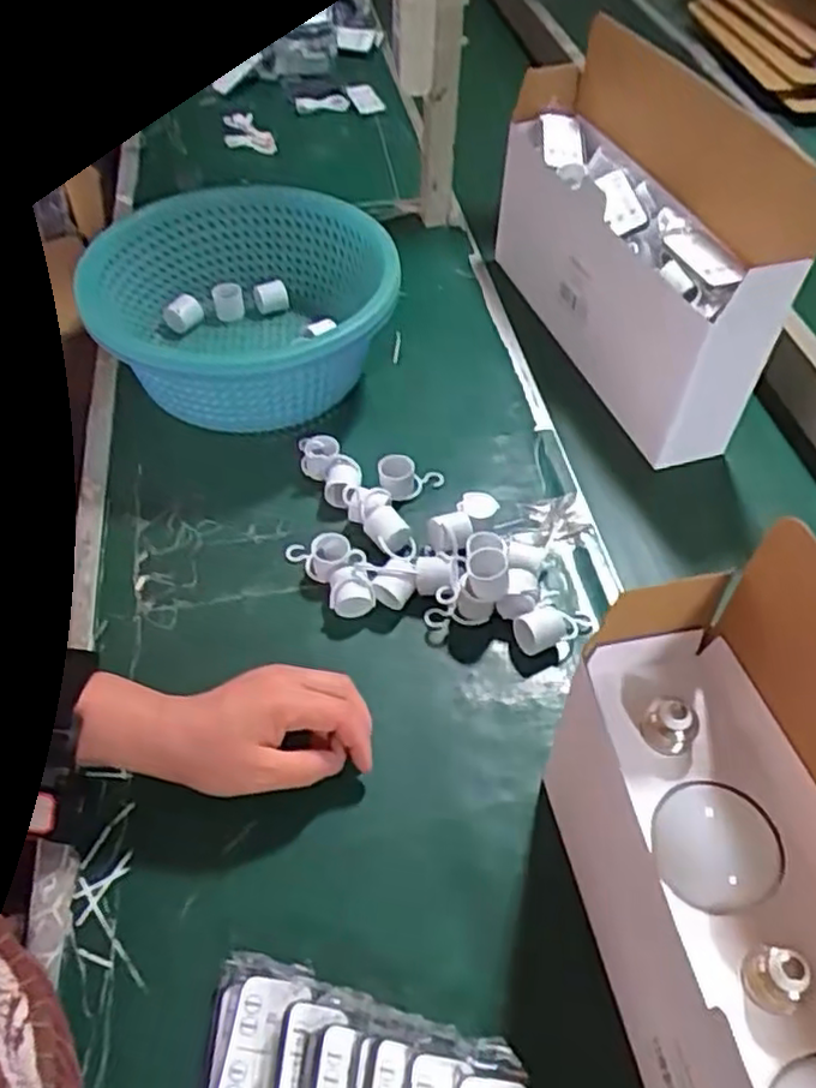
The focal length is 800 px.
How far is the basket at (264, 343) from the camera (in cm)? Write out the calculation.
Edges: (73, 291), (400, 291)
Actual span ≈ 30.3 cm
Span in pixels = 400 − 73 = 327 px
Distance from the camera = focal length × actual span / span in pixels = 800 × 30.3 / 327 = 74.1 cm
